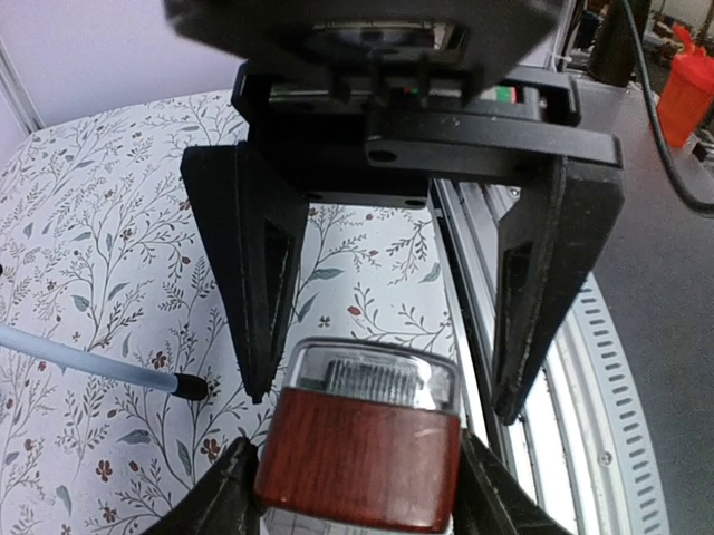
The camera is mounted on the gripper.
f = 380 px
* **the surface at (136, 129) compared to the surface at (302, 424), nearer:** the surface at (302, 424)
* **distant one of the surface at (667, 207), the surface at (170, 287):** the surface at (667, 207)
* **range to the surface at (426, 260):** 13 inches
